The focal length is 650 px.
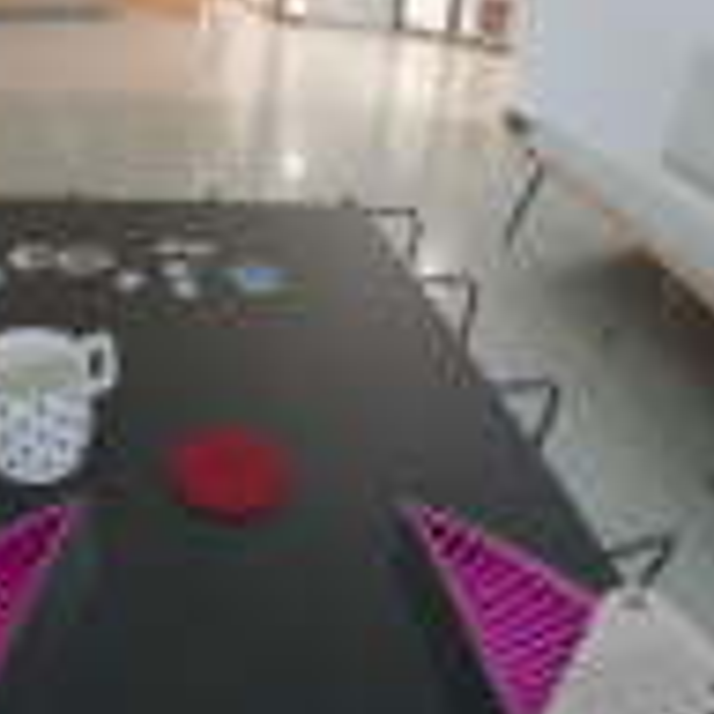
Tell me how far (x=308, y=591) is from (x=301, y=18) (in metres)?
8.13

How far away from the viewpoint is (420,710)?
336mm

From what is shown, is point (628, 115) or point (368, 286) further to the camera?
point (628, 115)

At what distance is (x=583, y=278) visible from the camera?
1928mm

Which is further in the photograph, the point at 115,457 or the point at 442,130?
the point at 442,130

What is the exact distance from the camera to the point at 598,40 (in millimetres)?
2721

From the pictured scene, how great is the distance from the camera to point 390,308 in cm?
73.7

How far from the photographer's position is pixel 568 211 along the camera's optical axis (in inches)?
99.72

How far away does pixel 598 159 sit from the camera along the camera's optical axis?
65.37 inches

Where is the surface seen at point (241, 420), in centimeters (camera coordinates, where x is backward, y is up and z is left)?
(-53.1, -5.3, 9.3)

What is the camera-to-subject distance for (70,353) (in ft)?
1.43

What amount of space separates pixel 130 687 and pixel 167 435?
0.23 m

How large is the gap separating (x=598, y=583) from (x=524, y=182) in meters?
2.62

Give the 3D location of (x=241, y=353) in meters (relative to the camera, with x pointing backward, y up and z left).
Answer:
(-0.611, 0.003, 0.108)

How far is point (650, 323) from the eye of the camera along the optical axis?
5.677 feet

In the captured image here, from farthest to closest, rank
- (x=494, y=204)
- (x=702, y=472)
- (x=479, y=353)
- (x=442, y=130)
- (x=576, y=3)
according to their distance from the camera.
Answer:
(x=442, y=130)
(x=576, y=3)
(x=494, y=204)
(x=479, y=353)
(x=702, y=472)

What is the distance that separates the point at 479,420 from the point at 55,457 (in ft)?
1.19

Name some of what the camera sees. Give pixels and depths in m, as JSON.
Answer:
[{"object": "dark worktop", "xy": [271, 702], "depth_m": 0.325}]
